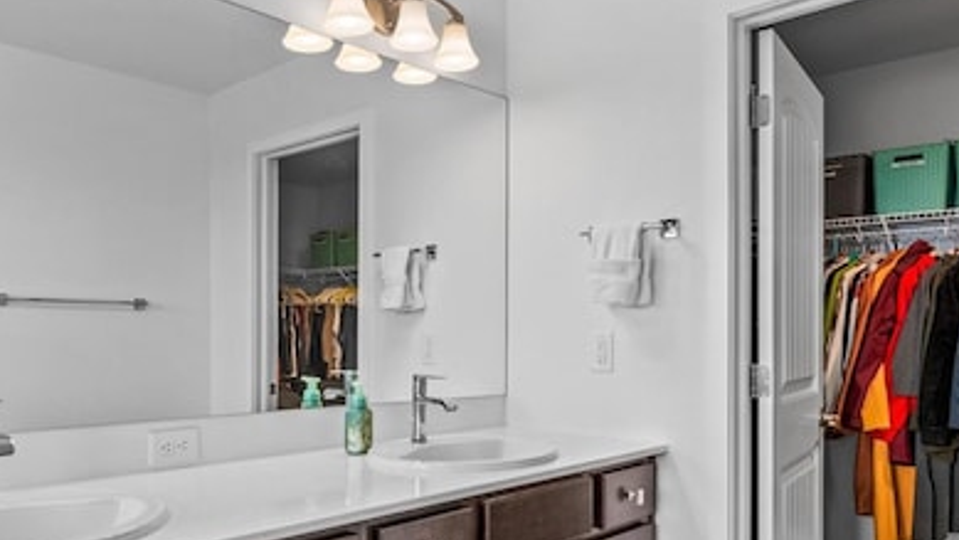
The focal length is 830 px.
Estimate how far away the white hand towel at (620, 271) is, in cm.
230.1
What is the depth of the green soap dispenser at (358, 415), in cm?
213.5
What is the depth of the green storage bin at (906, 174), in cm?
329.3
